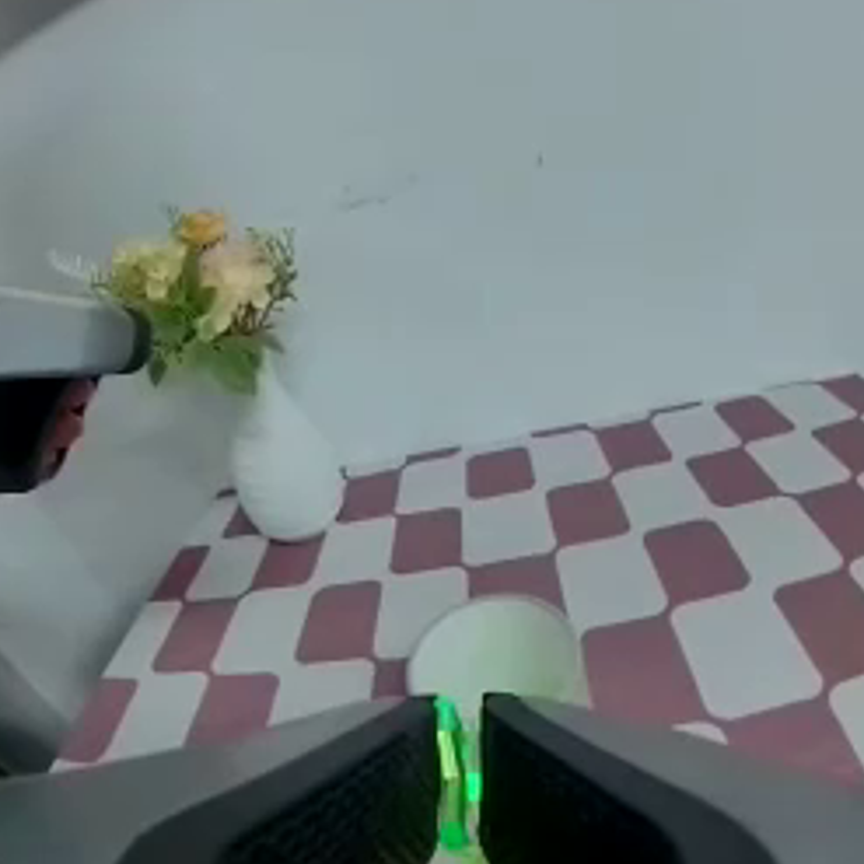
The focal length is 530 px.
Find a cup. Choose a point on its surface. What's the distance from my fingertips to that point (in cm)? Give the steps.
Where the fingertips would meet: at (441, 691), depth ≈ 10.7 cm
Cup: at (498, 652), depth ≈ 35.3 cm
Ahead = object depth - fingertip depth = 35.3 - 10.7 = 24.6 cm
Right of the fingertips ≈ 2.4 cm
Down from the fingertips ≈ 9.3 cm
Total distance = √(ahead² + right² + down²) = √(24.6² + 2.4² + 9.3²) = 26.4 cm
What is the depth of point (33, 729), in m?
0.550
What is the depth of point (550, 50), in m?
0.412
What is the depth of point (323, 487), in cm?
49.7
